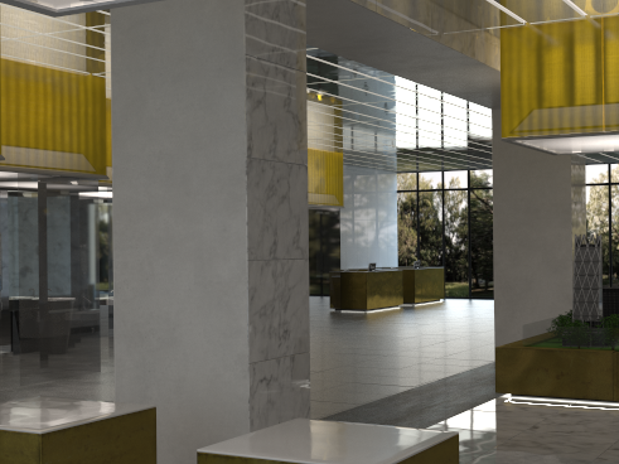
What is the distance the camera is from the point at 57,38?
17.2m

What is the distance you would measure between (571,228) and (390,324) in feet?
39.5

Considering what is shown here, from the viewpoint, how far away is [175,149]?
35.4 ft

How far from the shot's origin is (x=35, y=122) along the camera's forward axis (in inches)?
761

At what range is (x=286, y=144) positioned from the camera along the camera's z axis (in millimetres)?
11241

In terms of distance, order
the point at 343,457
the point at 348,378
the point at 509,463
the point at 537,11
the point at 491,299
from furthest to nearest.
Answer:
the point at 491,299, the point at 348,378, the point at 537,11, the point at 509,463, the point at 343,457

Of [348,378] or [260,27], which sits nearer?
[260,27]

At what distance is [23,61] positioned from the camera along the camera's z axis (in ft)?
62.4

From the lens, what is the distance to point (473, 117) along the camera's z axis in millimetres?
29733

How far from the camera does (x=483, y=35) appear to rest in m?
17.5

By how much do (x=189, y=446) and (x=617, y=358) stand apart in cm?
861

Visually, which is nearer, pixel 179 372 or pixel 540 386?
pixel 179 372

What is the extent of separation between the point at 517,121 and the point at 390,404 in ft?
15.9

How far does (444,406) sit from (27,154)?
27.9 ft

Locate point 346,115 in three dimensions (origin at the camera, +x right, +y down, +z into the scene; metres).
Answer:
(0.91, -3.05, 28.51)

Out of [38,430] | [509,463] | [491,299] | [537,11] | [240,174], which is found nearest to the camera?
[38,430]

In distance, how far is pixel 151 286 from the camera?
10920 mm

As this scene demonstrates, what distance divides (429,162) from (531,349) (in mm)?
28118

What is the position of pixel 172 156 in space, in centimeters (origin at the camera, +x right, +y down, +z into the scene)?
(-140, -76, 1082)

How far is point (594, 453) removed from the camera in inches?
524

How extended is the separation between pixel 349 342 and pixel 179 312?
17.5 m

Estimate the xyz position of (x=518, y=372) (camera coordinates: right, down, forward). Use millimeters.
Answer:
(3278, 2246, 17684)

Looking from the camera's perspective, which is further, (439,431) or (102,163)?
(102,163)
